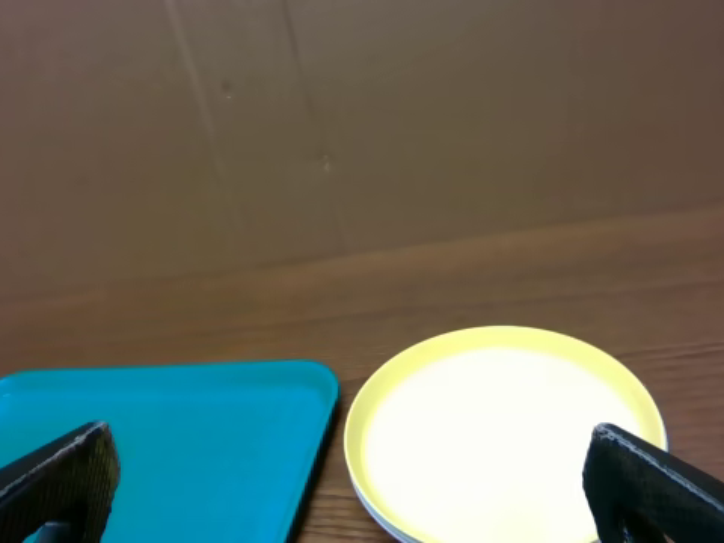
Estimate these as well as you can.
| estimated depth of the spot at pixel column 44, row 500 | 7 cm |
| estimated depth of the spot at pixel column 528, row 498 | 27 cm |
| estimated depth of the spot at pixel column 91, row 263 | 75 cm |
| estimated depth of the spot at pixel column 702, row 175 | 53 cm |
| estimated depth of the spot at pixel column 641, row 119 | 52 cm |
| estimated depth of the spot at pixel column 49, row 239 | 75 cm |
